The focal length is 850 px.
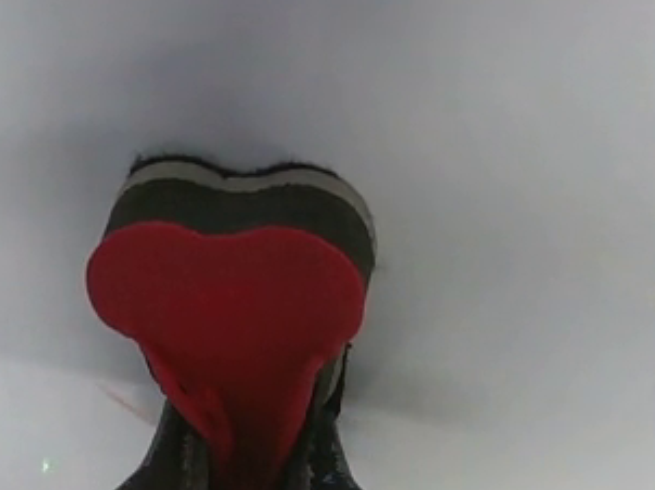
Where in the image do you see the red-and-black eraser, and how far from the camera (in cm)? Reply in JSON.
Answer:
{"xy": [235, 285], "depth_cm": 11.1}

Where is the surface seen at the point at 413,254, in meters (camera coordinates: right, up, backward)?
(0.013, -0.002, -0.129)

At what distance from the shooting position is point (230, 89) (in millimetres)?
117

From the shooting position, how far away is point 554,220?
122 mm

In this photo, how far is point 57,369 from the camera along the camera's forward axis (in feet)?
0.51

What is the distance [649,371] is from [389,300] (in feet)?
0.14

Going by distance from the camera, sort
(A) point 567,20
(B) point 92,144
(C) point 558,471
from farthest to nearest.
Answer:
(C) point 558,471 → (B) point 92,144 → (A) point 567,20

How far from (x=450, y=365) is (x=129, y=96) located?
0.07 metres

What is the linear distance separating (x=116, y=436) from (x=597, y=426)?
0.09m

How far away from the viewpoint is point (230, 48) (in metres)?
0.11

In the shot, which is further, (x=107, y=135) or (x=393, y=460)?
(x=393, y=460)

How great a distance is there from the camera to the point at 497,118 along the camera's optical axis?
0.11m

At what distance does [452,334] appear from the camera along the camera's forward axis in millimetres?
136

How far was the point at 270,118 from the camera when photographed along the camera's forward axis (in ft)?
0.39

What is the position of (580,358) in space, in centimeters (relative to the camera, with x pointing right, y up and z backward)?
(4.0, -1.8, -13.5)

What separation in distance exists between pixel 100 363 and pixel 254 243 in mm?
58

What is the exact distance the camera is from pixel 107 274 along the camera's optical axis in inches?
4.44

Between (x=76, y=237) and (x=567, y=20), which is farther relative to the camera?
(x=76, y=237)
